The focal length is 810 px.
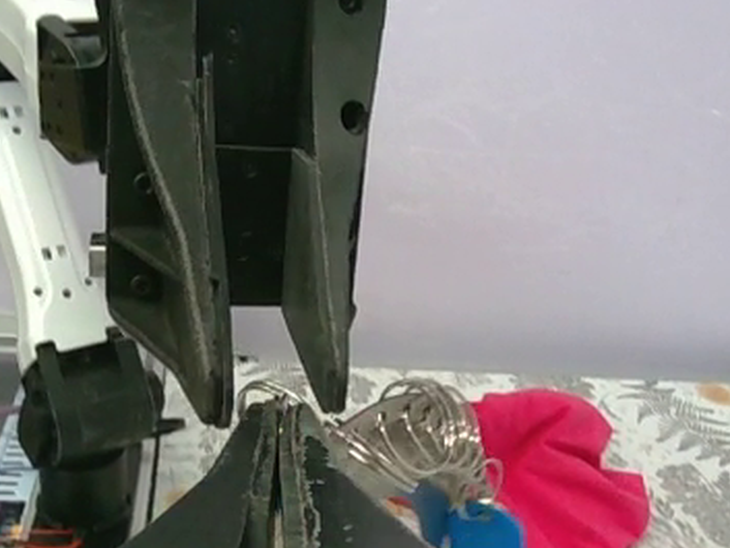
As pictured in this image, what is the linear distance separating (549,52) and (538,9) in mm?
43

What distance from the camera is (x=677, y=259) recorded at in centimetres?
92.0

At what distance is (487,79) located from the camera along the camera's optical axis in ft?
2.62

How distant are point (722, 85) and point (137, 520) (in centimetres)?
68.5

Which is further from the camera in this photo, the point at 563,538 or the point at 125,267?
the point at 563,538

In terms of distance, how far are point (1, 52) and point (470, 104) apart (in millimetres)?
472

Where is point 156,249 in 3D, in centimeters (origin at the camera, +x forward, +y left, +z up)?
(21.5, 5.6, 0.7)

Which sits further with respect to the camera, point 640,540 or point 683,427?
point 683,427

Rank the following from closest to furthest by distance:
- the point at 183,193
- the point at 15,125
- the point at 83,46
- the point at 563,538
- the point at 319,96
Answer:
the point at 183,193 < the point at 319,96 < the point at 83,46 < the point at 15,125 < the point at 563,538

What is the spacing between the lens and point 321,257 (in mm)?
197

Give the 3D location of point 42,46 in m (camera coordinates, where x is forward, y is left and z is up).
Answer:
(0.364, 0.148, 0.105)

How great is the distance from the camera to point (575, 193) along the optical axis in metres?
0.87

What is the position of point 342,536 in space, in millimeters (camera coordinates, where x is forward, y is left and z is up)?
(84, 2, -28)

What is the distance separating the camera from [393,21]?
76.1cm

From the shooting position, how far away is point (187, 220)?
188 mm

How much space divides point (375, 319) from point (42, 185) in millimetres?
446

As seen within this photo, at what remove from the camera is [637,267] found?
91.7 centimetres

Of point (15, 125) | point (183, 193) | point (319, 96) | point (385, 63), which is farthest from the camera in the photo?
point (385, 63)

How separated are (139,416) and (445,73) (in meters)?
0.45

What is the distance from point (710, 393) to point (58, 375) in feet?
2.26

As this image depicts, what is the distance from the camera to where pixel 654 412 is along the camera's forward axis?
2.760ft

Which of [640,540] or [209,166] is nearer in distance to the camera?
[209,166]

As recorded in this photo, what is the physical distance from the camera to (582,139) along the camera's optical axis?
33.11 inches
